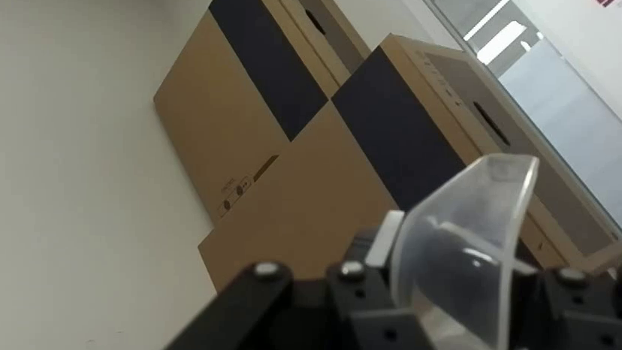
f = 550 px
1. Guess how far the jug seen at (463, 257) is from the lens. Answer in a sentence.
From the viewpoint of this photo, the jug seen at (463, 257) is 0.145 m away.
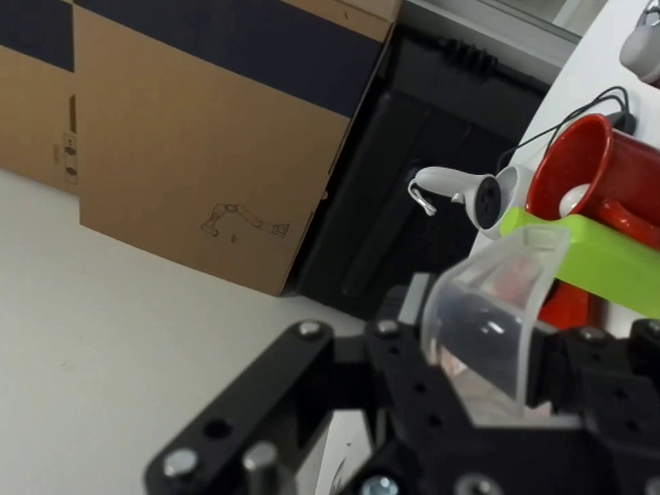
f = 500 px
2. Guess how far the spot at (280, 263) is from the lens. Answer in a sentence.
From the viewpoint of this photo, the spot at (280, 263) is 1.261 m away.
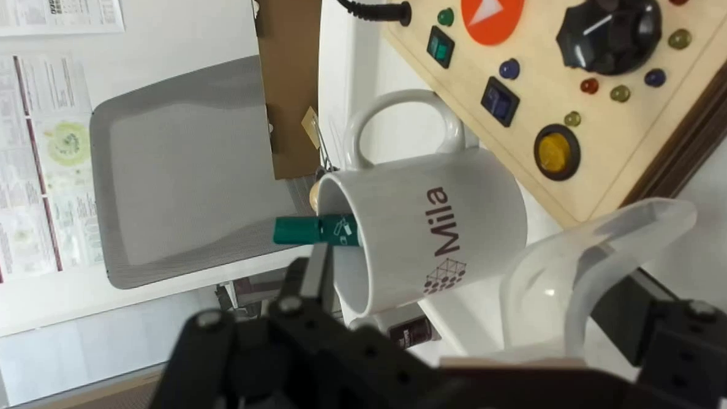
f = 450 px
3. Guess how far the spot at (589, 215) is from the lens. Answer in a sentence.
From the viewpoint of this photo, the spot at (589, 215) is 0.177 m away.
